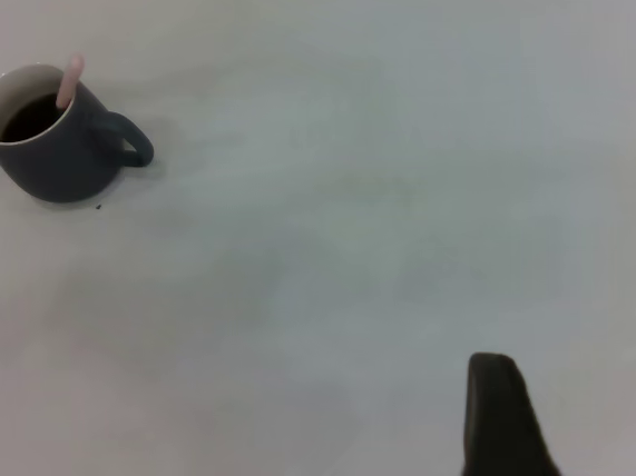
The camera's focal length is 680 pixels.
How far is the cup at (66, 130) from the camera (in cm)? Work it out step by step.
Real size: about 9.2 cm
Endpoints: (22, 187), (93, 96)
Apparent size = sqrt((93 - 22)^2 + (187 - 96)^2) = 115 px
Distance = focal length * real size / apparent size = 680 * 9.2 / 115 = 54.4 cm
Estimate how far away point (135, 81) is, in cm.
63.3
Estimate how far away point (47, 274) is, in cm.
54.0
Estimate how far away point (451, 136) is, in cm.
57.4
